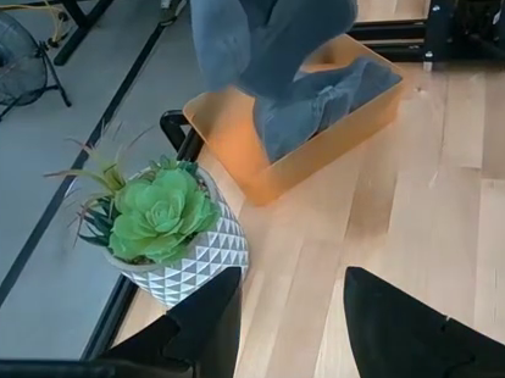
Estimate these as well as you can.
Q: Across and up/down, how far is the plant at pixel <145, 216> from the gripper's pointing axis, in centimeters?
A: Left: 11.3 centimeters, down: 6.5 centimeters.
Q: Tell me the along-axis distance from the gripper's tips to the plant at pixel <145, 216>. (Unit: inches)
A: 9.5 inches.
